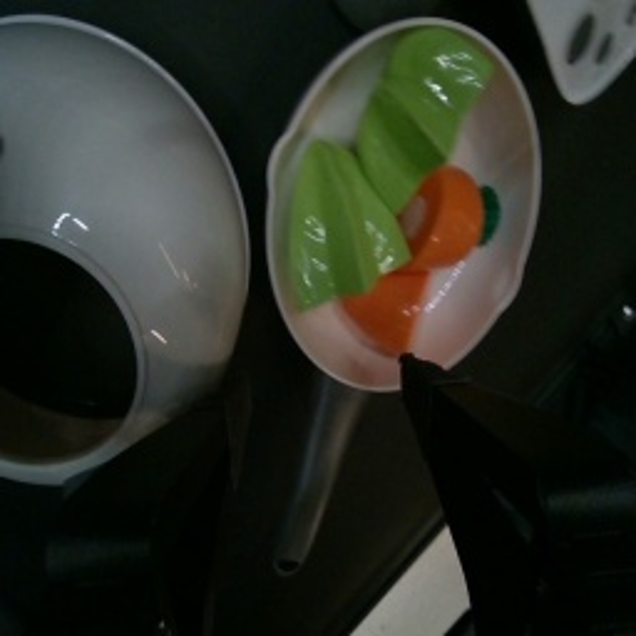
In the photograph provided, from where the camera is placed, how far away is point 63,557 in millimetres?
68

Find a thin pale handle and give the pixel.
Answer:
[319,475]

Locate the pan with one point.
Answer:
(398, 202)

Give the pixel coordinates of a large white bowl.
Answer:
[113,252]

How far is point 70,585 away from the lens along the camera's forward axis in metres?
0.068

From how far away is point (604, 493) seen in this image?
72 mm
